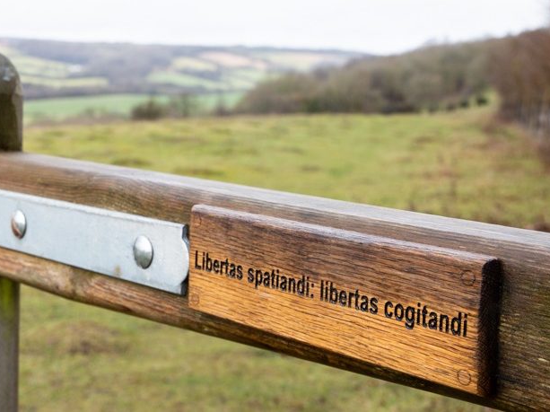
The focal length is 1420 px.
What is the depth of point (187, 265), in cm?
107.7
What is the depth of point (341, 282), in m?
0.977
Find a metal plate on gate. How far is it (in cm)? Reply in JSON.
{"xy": [54, 232], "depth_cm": 119.7}
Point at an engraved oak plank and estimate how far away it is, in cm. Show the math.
Pixel: (350, 294)
Endpoints: (191, 249), (493, 332)
Size in pixels = √((493 - 191)² + (332 - 249)²) = 313 px
True size ≈ 21.4 cm
Depth = focal length × true size / size in pixels = 1420 × 21.4 / 313 = 97.1 cm
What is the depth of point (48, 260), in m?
1.224
